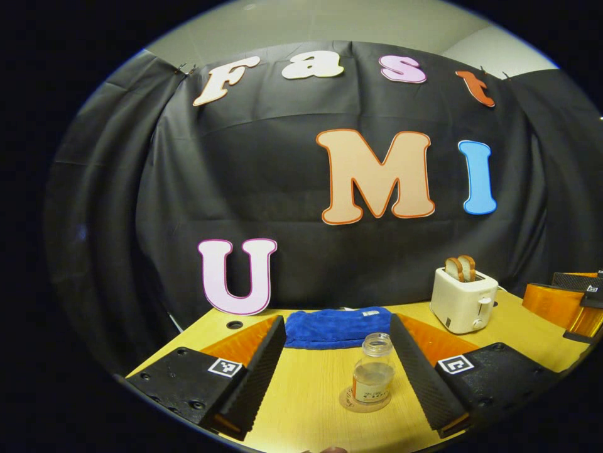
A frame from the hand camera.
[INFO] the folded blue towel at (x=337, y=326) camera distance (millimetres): 429
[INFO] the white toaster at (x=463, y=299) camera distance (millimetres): 307
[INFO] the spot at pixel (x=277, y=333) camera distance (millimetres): 120
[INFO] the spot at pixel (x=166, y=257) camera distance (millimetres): 624
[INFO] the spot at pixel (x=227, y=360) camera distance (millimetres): 71
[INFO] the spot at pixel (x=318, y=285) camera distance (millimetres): 574
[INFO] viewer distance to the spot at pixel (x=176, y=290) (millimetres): 627
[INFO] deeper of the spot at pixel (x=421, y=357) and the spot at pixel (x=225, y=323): spot at pixel (x=225, y=323)
